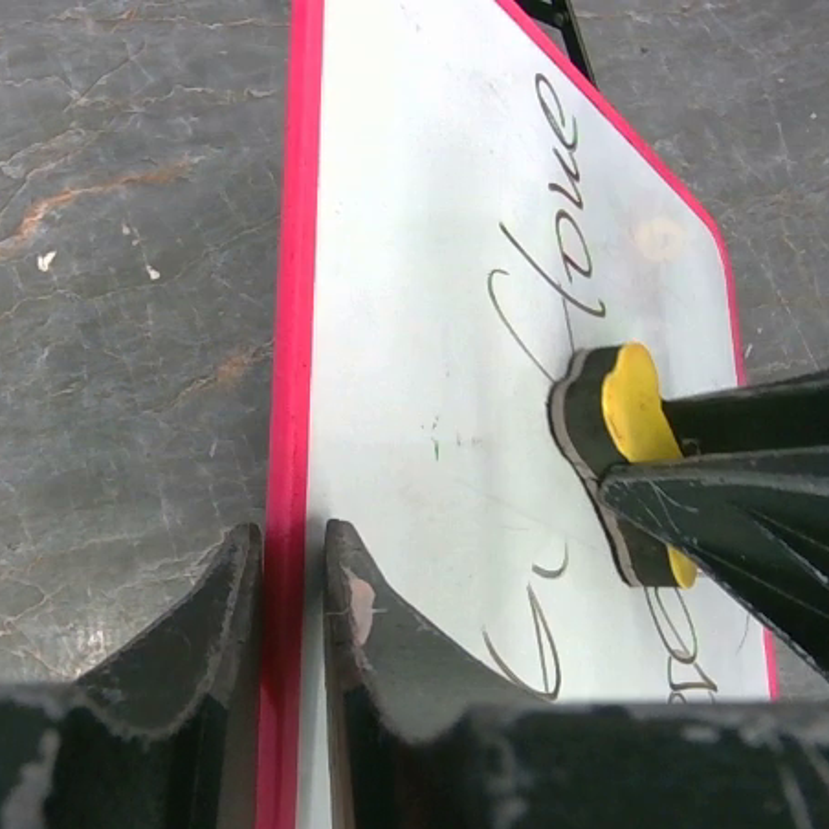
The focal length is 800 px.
To grab the eraser near (630, 408), do I steer left or right? -> Right.
In a straight line, how far is the board near (431, 276) from the fingertips? -> About 7.8 cm.
